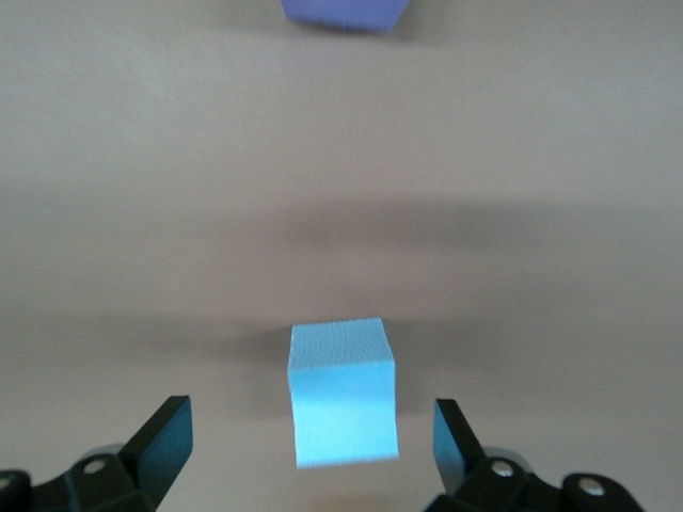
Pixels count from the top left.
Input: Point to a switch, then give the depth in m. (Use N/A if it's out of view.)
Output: N/A
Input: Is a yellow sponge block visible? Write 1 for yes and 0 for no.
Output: 0
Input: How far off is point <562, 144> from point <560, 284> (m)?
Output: 0.093 m
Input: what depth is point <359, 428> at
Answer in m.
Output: 0.232 m
